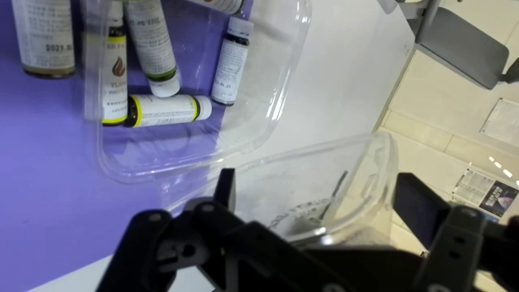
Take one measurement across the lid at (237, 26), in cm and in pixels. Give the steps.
True span ≈ 2.1 cm
Endpoints: (229, 24), (252, 31)
Apparent span = sqrt((252 - 229)^2 + (31 - 24)^2) = 24 px
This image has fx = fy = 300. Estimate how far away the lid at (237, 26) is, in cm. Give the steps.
Depth = focal length * true span / apparent span = 300 * 2.1 / 24 = 26.2 cm
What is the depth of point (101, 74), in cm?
18.3
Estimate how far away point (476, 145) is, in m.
4.073
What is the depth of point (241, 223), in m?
0.106
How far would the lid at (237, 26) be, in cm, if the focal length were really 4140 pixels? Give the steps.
Depth = focal length * true span / apparent span = 4140 * 2.1 / 24 = 362.2 cm
